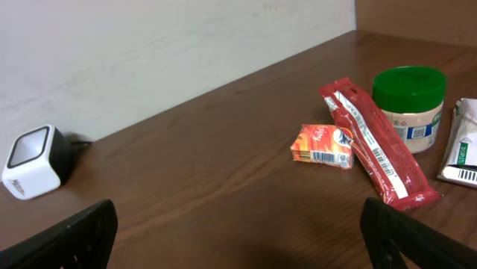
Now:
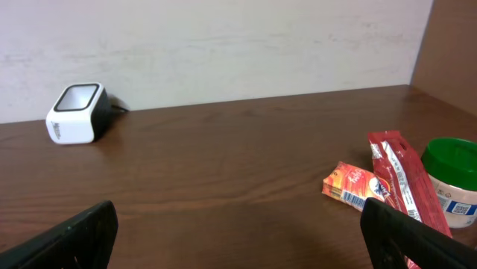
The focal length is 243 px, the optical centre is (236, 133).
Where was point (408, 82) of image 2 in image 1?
[354, 27]
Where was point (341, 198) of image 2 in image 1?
[312, 159]
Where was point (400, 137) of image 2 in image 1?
[350, 83]
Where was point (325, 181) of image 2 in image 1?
[292, 148]
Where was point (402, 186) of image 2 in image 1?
[362, 129]
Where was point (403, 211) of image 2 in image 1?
[368, 152]
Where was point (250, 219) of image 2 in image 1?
[231, 209]
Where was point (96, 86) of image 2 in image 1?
[46, 128]
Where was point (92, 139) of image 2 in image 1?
[59, 183]
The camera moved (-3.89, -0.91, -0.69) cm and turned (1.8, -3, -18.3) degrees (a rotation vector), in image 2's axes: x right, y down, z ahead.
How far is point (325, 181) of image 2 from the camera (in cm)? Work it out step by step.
Match in image 1: (292, 148)
Lens distortion: small
Without the rotation = (292, 148) rotated by (-1.8, 3, 18.3) degrees = (297, 175)
Disparity in x = 297 − 325 = -28 px
Pixels from centre = 297 − 236 = 61 px
Depth = (focal length × move right − pixels from centre × move ahead) / disparity = (243 × (-3.89) − 61 × (-0.69)) / (-28) = (-945.27 − (-42.09)) / (-28) = -903.18 / (-28) = 32.3 cm
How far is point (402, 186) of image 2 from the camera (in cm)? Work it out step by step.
Match in image 1: (362, 129)
Lens distortion: small
Without the rotation = (362, 129) rotated by (-1.8, 3, 18.3) degrees = (372, 180)
Disparity in x = 372 − 402 = -30 px
Pixels from centre = 372 − 236 = 136 px
Depth = (focal length × move right − pixels from centre × move ahead) / disparity = (243 × (-3.89) − 136 × (-0.69)) / (-30) = (-945.27 − (-93.84)) / (-30) = -851.43 / (-30) = 28.4 cm
